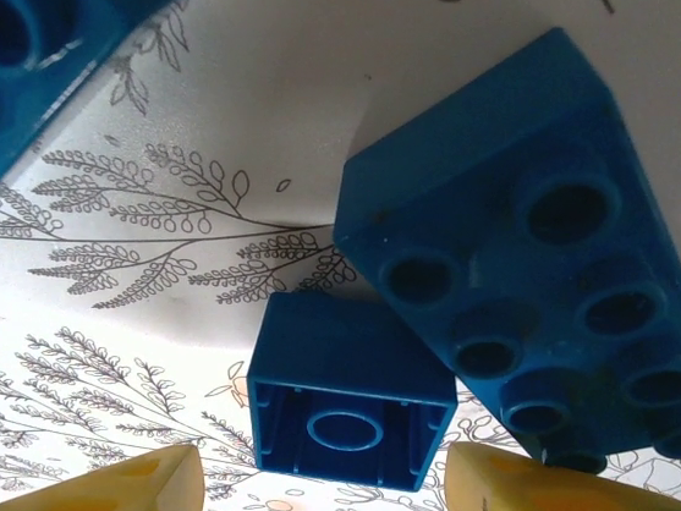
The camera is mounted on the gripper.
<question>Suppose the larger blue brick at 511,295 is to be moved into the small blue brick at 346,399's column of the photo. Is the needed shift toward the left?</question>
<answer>Yes</answer>
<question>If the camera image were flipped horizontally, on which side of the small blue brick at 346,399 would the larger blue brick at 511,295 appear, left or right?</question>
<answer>Left</answer>
